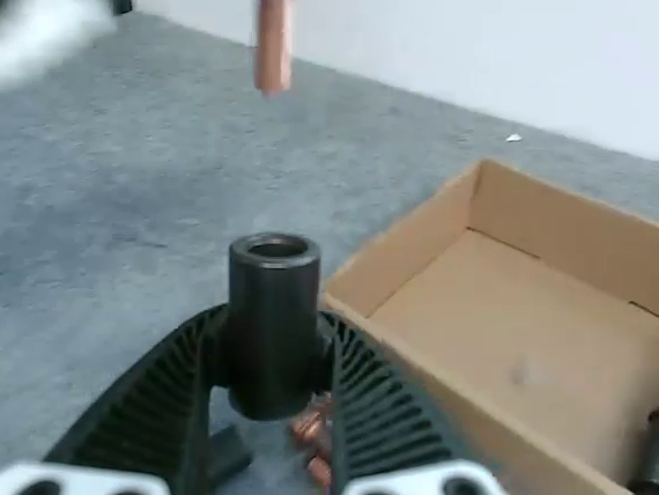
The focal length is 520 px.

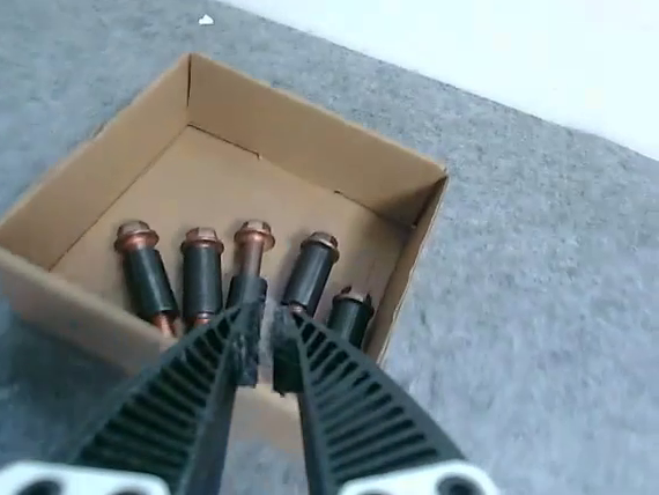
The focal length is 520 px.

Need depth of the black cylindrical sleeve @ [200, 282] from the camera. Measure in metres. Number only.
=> 0.237
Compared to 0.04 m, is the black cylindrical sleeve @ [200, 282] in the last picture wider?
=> no
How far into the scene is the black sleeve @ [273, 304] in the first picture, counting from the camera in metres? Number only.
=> 0.109
